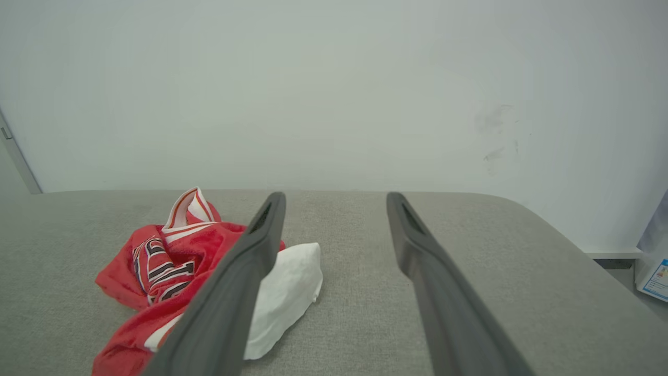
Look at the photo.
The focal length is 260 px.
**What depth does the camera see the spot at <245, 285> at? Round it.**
7 cm, roughly.

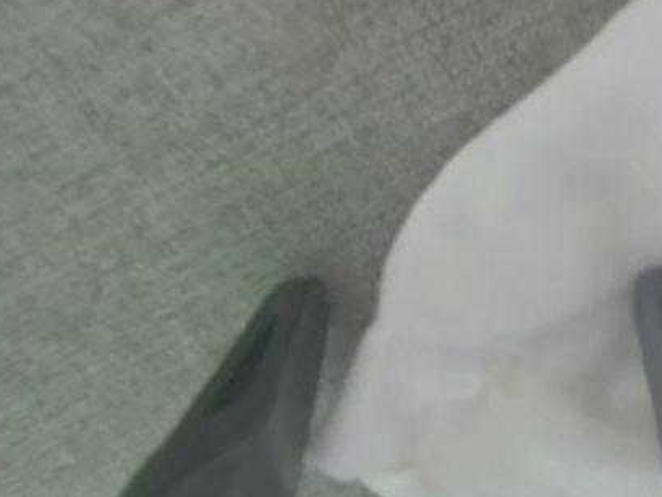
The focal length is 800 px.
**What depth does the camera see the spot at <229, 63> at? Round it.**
9 cm, roughly.

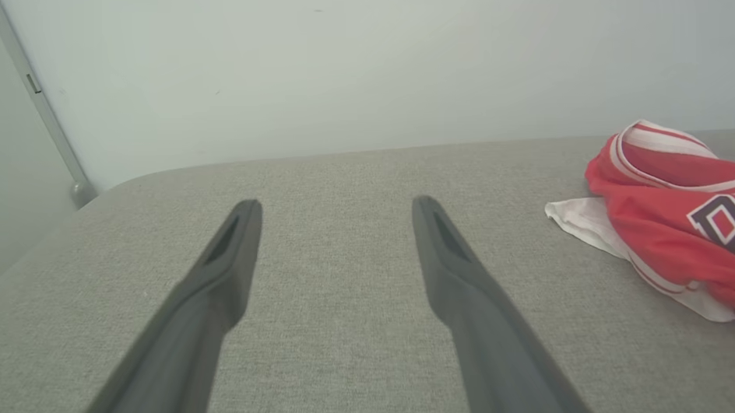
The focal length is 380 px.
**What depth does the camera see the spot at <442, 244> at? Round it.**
9 cm, roughly.

